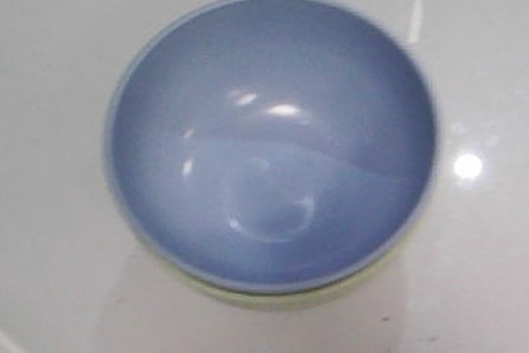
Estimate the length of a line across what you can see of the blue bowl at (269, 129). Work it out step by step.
Real span ≈ 13.2 cm
Edge pixels: (106, 143), (434, 143)
Apparent span = 434 - 106 = 328 px
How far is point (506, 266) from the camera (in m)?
0.365
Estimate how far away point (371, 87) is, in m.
0.348
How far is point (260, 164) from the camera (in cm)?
36.4
